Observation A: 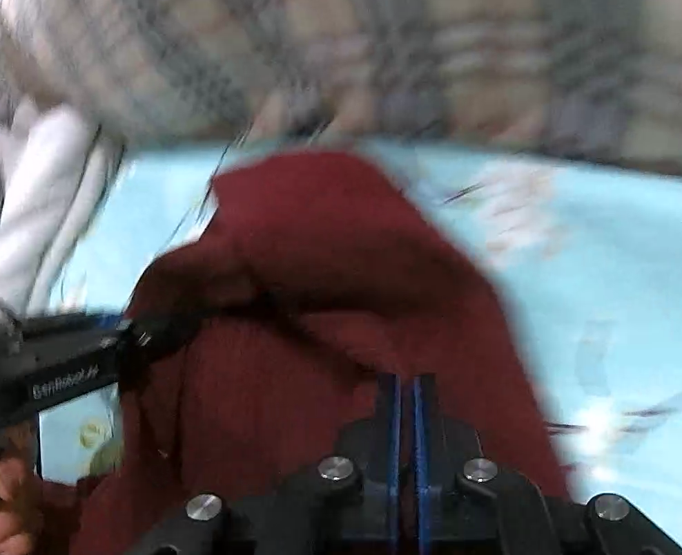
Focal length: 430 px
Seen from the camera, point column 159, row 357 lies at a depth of 18 centimetres.
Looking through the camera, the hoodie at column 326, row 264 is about 16 centimetres away.
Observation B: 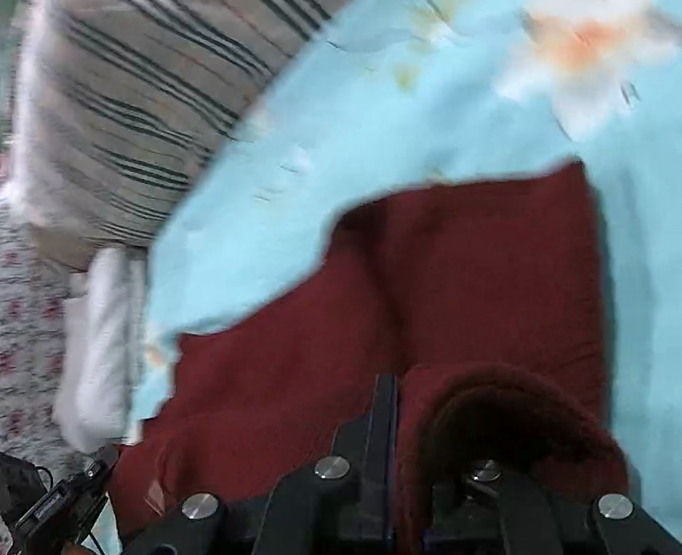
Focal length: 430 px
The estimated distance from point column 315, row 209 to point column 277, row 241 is 5 centimetres.
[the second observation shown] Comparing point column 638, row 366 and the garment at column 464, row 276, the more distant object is the garment at column 464, row 276.
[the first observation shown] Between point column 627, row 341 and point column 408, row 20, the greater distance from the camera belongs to point column 408, row 20.
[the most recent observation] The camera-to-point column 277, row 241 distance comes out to 34 centimetres.
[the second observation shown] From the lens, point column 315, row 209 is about 31 centimetres away.
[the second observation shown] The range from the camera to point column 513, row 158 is 17 centimetres.
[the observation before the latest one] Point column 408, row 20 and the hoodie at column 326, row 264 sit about 11 centimetres from each other.
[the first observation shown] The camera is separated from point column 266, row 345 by 18 centimetres.
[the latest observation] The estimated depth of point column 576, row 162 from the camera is 14 centimetres.
